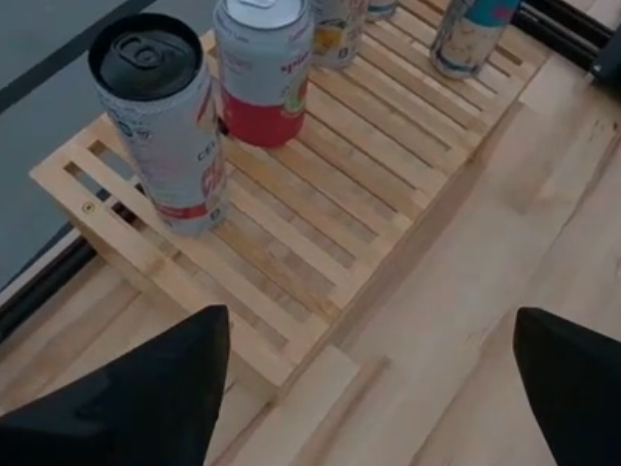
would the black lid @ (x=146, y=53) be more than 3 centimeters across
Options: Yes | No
Yes
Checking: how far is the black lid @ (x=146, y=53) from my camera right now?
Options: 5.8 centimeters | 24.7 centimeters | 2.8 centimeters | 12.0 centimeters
24.7 centimeters
